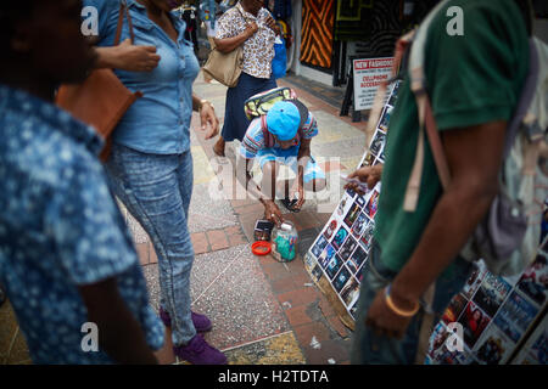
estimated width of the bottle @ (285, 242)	0.12 m
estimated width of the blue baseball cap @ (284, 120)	0.17 m
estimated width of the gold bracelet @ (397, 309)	0.06 m
